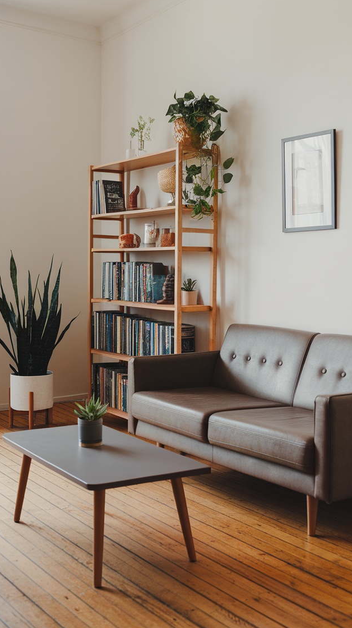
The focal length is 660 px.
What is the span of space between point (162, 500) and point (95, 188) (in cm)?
263

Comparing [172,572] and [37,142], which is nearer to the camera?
[172,572]

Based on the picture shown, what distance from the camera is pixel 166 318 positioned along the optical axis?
485cm

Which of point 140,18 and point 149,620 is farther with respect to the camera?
point 140,18

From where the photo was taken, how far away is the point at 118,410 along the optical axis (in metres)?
4.71

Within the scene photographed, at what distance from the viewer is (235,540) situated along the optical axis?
2.75m

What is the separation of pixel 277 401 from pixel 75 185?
2885mm

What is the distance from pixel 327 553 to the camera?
2.63 metres

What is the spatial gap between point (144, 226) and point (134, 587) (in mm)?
3047

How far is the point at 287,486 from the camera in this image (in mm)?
2852

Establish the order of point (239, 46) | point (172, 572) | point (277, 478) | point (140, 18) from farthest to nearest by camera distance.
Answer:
1. point (140, 18)
2. point (239, 46)
3. point (277, 478)
4. point (172, 572)

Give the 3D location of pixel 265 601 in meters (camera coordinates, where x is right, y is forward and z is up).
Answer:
(0.30, 2.23, -0.96)

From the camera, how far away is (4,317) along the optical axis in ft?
15.2

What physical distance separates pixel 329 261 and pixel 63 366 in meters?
2.76

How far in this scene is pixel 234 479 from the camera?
11.8ft

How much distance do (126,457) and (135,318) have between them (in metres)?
2.28

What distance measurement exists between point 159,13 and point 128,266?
1895 mm

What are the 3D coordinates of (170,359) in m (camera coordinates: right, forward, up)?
(-0.03, 3.91, -0.27)

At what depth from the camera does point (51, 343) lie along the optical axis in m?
4.68

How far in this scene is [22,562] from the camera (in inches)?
98.5

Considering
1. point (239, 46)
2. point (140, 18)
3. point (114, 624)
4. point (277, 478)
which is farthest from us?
point (140, 18)

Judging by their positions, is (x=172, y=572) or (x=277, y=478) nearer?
(x=172, y=572)

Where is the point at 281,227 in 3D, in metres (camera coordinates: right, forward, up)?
(0.62, 3.85, 0.50)
